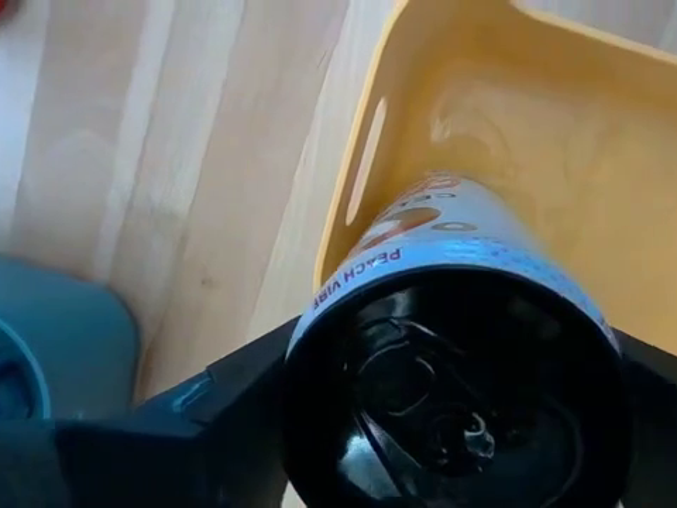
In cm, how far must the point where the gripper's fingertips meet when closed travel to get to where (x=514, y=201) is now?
13.5

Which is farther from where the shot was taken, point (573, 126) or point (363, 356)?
point (573, 126)

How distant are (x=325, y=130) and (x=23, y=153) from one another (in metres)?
0.163

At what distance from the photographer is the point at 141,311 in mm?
266

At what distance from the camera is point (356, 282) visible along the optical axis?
0.248 feet

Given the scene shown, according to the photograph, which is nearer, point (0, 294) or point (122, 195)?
point (0, 294)

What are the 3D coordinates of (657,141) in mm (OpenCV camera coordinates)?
(150, -53, 199)

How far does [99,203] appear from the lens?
257 millimetres

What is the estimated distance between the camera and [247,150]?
237mm

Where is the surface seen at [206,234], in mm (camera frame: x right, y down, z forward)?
(-69, -10, 250)

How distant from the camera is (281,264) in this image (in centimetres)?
24.6

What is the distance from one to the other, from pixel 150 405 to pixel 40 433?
0.031 m

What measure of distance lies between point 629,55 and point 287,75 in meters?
0.150

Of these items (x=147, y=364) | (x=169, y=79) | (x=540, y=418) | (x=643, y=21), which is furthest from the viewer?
(x=147, y=364)

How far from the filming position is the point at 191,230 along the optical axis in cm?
25.1

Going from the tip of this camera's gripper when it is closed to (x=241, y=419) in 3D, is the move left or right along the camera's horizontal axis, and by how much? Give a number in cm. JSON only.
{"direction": "left", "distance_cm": 3.6}

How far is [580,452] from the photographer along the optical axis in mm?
72

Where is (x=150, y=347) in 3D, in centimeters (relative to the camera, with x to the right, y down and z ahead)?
(-10.6, 5.3, 26.9)

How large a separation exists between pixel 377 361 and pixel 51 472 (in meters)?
0.048

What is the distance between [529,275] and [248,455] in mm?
51

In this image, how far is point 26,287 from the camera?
227 mm

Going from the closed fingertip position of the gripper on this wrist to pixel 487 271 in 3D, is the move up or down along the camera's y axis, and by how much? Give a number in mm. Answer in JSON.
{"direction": "up", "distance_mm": 17}

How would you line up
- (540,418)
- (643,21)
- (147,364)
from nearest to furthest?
(540,418), (643,21), (147,364)

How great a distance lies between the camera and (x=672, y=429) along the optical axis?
6.3cm

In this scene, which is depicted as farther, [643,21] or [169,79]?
[169,79]

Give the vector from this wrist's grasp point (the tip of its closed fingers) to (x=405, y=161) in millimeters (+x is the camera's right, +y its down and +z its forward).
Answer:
(11, -65, 112)

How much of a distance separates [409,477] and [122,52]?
0.245 meters
